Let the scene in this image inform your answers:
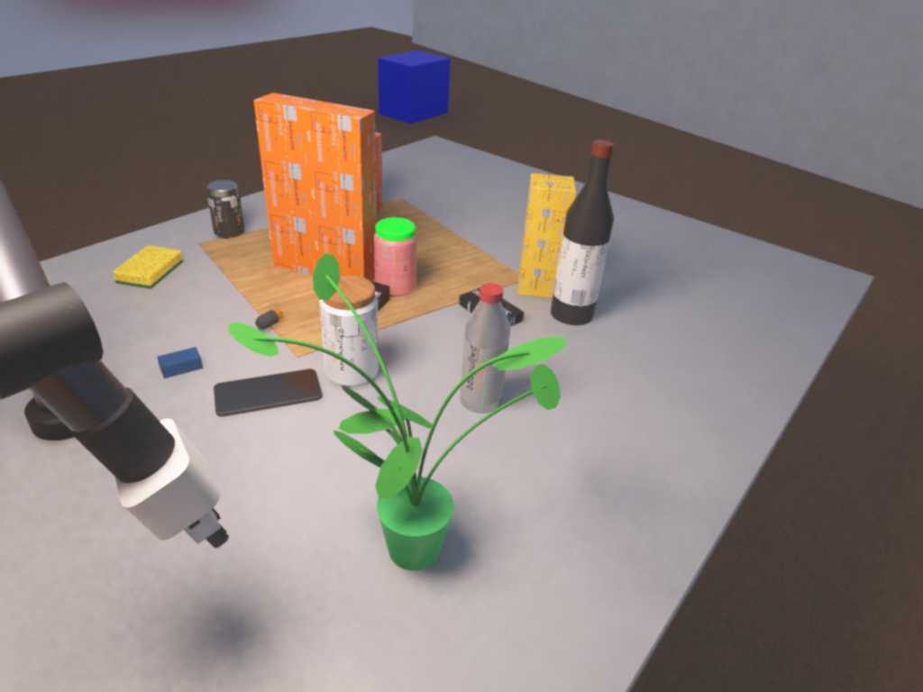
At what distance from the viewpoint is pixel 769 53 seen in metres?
3.805

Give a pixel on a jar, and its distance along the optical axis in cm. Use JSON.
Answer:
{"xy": [349, 332], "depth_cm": 88.9}

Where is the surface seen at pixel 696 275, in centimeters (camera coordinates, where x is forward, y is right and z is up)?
(129.6, 46.4, 14.0)

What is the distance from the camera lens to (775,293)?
1256mm

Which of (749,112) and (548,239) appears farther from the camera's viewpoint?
(749,112)

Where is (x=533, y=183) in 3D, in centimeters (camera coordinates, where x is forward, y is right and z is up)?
(108.6, 11.9, 26.9)

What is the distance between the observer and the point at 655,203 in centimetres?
331.1

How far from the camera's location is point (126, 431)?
1.593ft

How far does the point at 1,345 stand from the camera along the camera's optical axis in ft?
1.361

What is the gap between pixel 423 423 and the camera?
0.683 m

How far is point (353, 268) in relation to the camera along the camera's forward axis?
1156mm

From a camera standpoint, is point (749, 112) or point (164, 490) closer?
point (164, 490)

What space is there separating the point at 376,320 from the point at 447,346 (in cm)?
16.7

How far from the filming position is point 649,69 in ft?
14.515

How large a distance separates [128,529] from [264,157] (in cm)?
64.2

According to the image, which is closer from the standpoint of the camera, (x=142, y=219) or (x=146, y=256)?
(x=146, y=256)

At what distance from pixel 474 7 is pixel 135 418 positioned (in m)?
5.747

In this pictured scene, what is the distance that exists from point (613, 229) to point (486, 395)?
70.8cm
